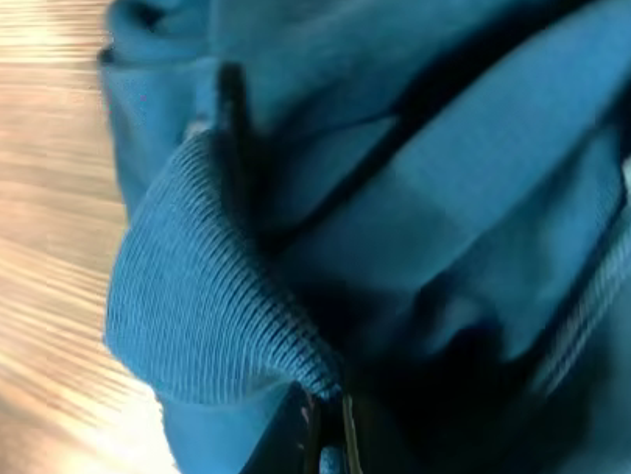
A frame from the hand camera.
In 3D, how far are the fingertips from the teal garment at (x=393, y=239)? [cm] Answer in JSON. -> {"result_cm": 7.3}
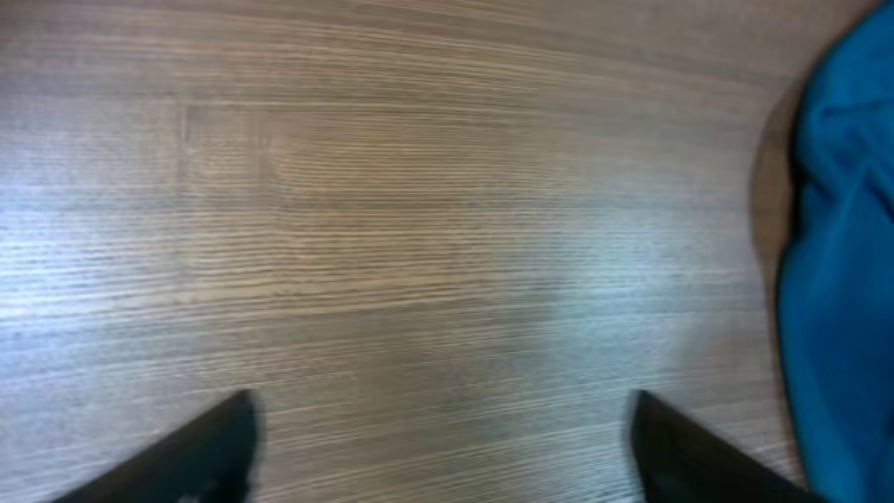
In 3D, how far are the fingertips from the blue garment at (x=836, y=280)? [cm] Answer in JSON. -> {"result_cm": 36.7}
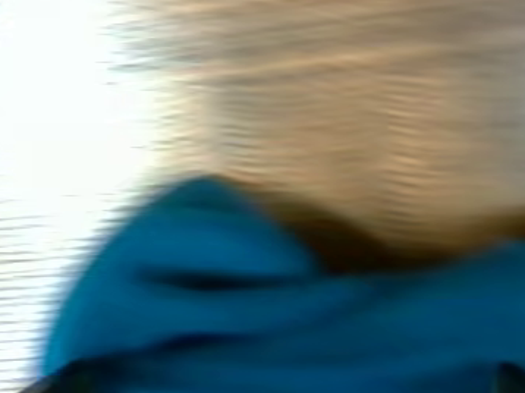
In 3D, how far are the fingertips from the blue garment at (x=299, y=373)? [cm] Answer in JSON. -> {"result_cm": 2.3}
